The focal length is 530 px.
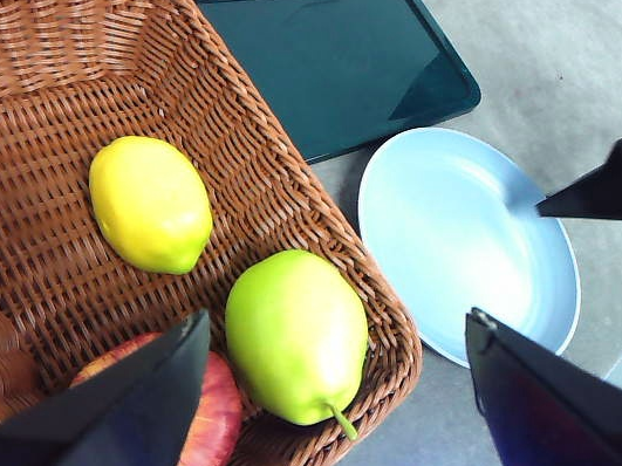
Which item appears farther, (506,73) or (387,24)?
(506,73)

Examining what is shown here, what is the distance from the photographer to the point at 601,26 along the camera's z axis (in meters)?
0.684

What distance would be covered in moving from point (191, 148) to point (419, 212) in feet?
0.595

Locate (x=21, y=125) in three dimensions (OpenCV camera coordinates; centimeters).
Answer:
(-16.2, -6.0, 30.8)

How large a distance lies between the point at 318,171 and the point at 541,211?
0.612 ft

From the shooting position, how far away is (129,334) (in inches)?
11.14

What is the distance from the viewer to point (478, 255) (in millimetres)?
421

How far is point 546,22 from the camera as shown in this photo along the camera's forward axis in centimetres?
62.6

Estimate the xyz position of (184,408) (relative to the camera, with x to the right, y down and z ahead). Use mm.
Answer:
(-23, 32, 98)

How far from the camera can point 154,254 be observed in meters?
0.263

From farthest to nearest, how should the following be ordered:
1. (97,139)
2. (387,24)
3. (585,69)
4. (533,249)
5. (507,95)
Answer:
(585,69)
(507,95)
(387,24)
(533,249)
(97,139)

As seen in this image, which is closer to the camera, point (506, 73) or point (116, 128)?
point (116, 128)

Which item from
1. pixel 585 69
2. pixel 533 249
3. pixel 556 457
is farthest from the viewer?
pixel 585 69

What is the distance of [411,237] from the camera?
0.401m

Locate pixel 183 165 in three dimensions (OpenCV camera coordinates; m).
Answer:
(-0.066, -0.035, 0.280)

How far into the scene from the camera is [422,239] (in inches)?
15.91

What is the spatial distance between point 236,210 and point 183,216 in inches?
2.59

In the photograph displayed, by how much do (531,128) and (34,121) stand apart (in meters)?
0.435

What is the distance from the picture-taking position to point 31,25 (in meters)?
0.297

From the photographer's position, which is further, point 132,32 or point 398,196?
point 398,196

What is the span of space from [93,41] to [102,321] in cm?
16.8

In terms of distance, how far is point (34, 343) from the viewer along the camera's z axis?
0.262 metres

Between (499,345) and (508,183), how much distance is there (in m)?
0.395
